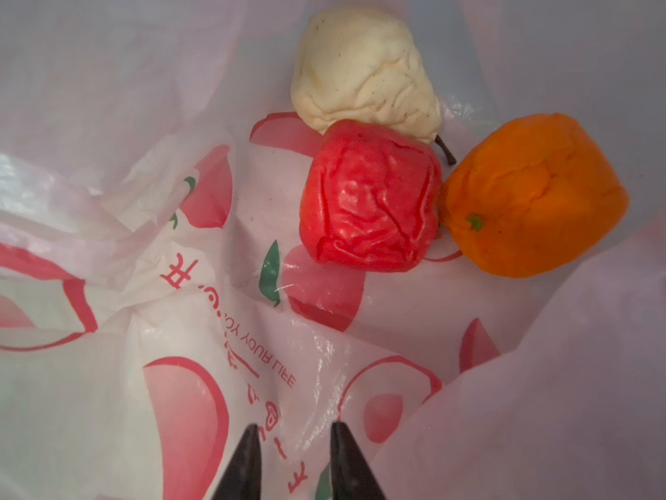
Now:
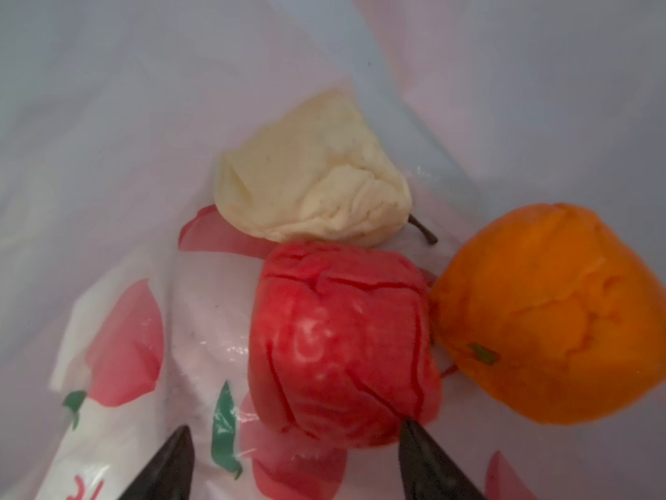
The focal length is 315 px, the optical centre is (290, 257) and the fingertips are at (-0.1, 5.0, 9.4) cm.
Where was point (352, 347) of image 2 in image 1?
[380, 177]
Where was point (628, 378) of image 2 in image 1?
[569, 214]
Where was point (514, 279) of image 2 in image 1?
[504, 154]
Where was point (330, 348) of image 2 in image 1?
[365, 175]
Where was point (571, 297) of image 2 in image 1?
[541, 164]
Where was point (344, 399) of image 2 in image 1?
[370, 213]
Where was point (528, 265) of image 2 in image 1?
[516, 143]
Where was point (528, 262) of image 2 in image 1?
[516, 142]
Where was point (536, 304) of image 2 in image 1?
[516, 168]
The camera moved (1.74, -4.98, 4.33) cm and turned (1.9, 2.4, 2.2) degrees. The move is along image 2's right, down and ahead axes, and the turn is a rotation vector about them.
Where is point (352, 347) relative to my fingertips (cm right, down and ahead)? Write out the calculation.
Match in image 1: (380, 177)
Lens distortion: small, but non-square pixels can throw off triangulation
Depth ≈ 9.5 cm
Right of the camera ≈ 1.9 cm
Down from the camera ≈ 2.5 cm
From the fingertips = (right, down, depth) - fingertips = (1.9, 2.5, 9.5) - (-0.1, 5.0, 9.4) = (2.0, -2.5, 0.1) cm
Between the fingers? no
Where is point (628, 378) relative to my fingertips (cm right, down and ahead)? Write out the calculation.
Match in image 1: (569, 214)
Lens distortion: small
With the camera's turn undone = (569, 214) rotated by (-1.9, -2.4, -2.2) degrees = (544, 216)
Parallax in y = 216 - 378 = -162 px
Pixels from centre = 216 - 257 = -41 px
Depth = (focal length · move down - pixels from centre · move ahead) / parallax = (315 · (-4.98) - (-41) · 4.33) / (-162) = (-1568.7 - (-177.53)) / (-162) = -1391.17 / (-162) = 8.6 cm
Right of the camera ≈ 9.2 cm
Down from the camera ≈ 3.0 cm
From the fingertips = (right, down, depth) - fingertips = (9.2, 3.0, 8.6) - (-0.1, 5.0, 9.4) = (9.3, -2.0, -0.8) cm
Between the fingers? no
